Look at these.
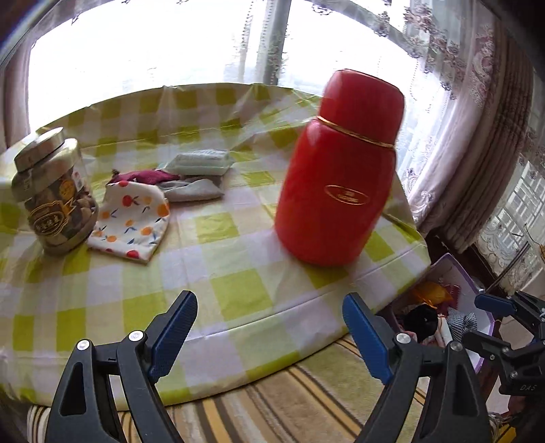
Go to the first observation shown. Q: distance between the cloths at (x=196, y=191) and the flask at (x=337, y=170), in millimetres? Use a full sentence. The estimated distance from the flask at (x=337, y=170) to the cloths at (x=196, y=191) is 228 millimeters.
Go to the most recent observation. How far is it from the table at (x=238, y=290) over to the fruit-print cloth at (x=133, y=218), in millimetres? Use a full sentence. Measured in 3D, the distance from the table at (x=238, y=290) to the fruit-print cloth at (x=133, y=218) is 191 millimeters.
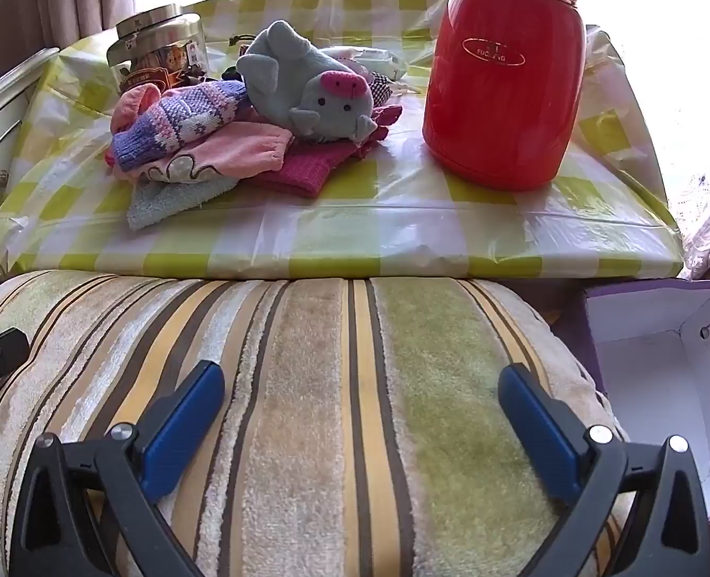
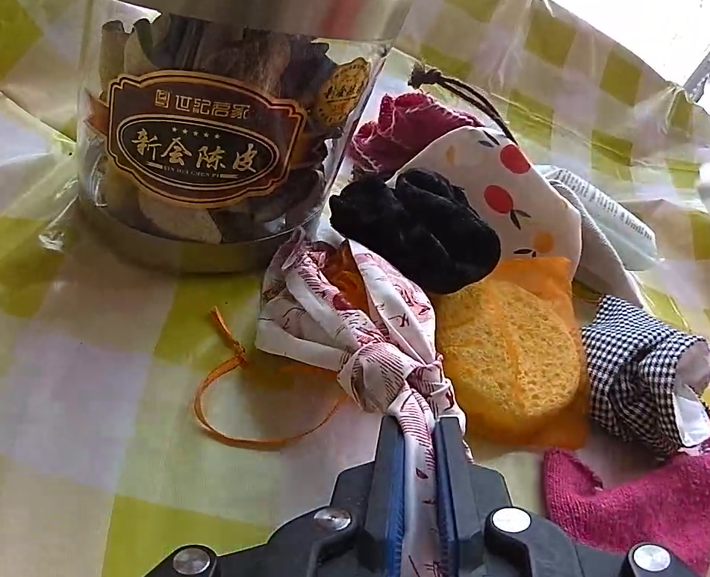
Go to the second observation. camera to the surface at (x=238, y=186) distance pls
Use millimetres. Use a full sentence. The camera is separated from the surface at (x=238, y=186) by 246 millimeters.
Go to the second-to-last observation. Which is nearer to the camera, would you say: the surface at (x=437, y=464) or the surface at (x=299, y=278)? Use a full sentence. Of the surface at (x=437, y=464) and the surface at (x=299, y=278), nearest the camera position is the surface at (x=437, y=464).
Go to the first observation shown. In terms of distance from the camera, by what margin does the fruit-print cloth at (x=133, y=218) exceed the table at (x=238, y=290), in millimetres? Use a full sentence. Subtracting the depth of the table at (x=238, y=290) from that of the fruit-print cloth at (x=133, y=218) gives 35 millimeters.
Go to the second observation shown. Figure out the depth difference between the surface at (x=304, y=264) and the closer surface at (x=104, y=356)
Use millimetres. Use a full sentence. How much farther the surface at (x=304, y=264) is than the surface at (x=104, y=356) from the camera: 89 millimeters.
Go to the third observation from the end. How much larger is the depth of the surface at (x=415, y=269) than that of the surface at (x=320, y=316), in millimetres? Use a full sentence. Measured from the camera, the surface at (x=415, y=269) sits behind the surface at (x=320, y=316) by 69 millimeters.
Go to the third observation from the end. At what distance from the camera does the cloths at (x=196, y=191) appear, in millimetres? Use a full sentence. The cloths at (x=196, y=191) have a depth from the camera of 320 millimeters.
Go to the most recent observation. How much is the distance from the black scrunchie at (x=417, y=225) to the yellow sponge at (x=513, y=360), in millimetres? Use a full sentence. The direct distance between the black scrunchie at (x=417, y=225) and the yellow sponge at (x=513, y=360) works out to 73 millimeters.
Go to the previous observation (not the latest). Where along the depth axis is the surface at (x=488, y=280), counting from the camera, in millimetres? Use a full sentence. The distance from the camera to the surface at (x=488, y=280) is 202 millimeters.
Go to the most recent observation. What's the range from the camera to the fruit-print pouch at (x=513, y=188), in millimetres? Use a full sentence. The camera sees the fruit-print pouch at (x=513, y=188) at a depth of 239 millimeters.
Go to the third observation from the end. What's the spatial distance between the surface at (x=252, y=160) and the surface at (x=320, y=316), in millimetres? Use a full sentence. The real-world distance between the surface at (x=252, y=160) and the surface at (x=320, y=316) is approximately 366 millimeters.
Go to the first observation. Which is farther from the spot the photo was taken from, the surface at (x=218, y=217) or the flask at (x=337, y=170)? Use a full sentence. Out of the surface at (x=218, y=217) and the flask at (x=337, y=170), the one further from the camera is the surface at (x=218, y=217).
